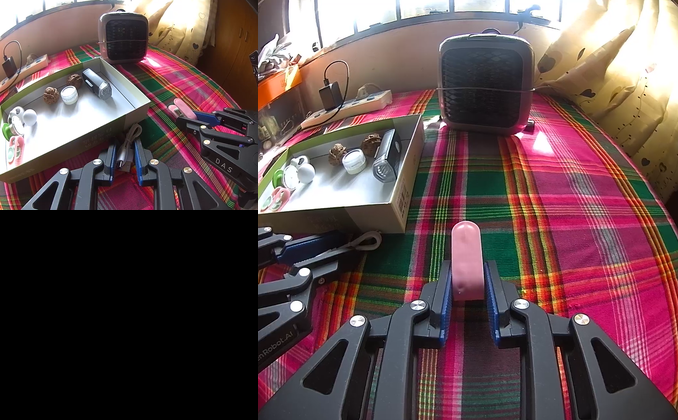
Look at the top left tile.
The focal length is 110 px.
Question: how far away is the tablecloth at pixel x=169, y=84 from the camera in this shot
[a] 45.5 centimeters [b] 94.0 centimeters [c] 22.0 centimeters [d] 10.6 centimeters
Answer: c

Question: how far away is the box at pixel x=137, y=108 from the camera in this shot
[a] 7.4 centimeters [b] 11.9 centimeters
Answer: b

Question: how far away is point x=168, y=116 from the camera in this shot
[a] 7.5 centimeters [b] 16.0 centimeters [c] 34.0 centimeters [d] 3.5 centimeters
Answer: b

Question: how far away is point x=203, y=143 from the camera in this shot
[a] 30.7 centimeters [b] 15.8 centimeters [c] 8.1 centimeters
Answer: c

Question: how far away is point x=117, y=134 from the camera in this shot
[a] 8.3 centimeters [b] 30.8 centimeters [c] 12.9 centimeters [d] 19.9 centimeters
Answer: c

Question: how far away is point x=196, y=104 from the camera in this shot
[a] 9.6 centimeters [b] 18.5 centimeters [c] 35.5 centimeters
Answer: b

